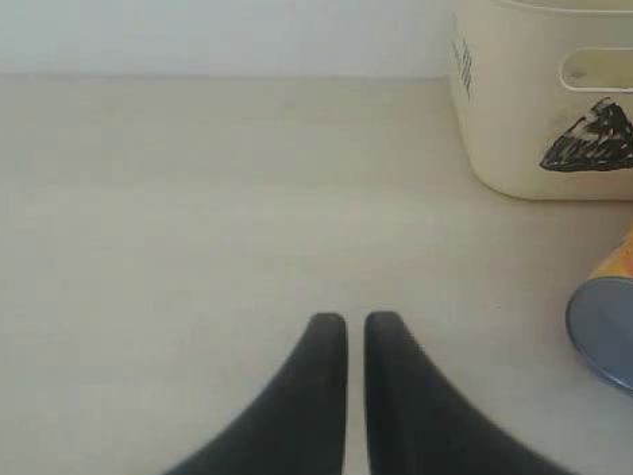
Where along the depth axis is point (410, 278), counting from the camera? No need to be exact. Maybe 16in.
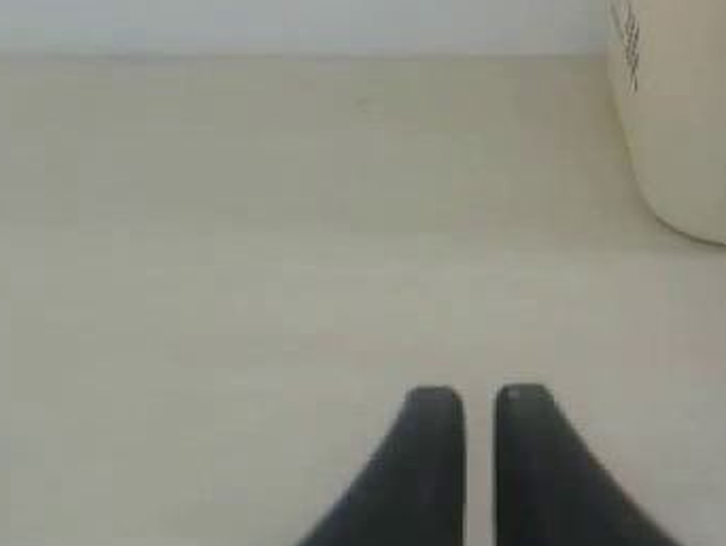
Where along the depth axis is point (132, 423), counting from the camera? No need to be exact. Maybe 16in.
